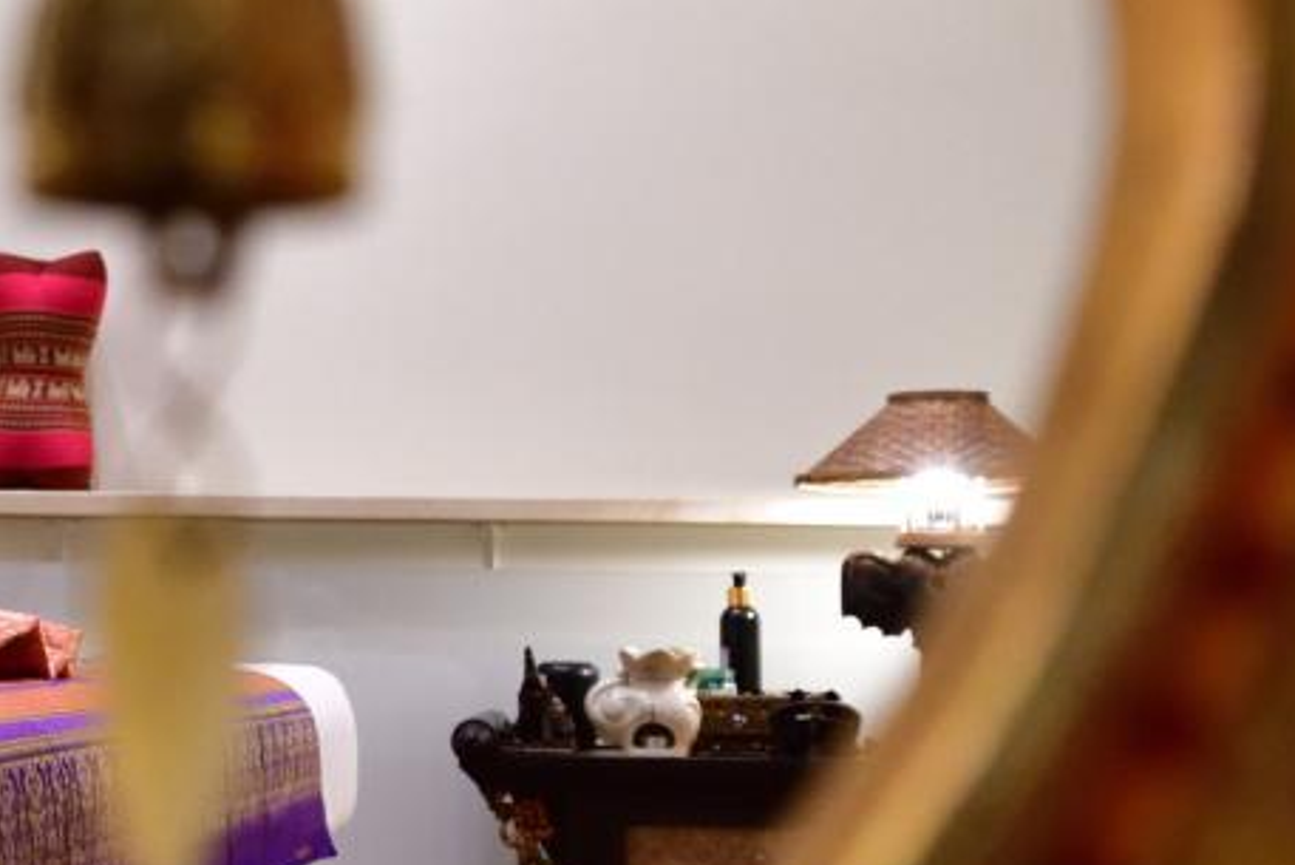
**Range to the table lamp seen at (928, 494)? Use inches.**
135.8 in.

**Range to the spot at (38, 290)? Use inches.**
154.4 in.

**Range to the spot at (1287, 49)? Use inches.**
52.0 in.

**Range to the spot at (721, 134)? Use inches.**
155.1 in.

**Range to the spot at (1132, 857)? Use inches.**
52.2 in.

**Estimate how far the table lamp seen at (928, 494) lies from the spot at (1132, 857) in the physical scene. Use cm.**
216.3 cm.

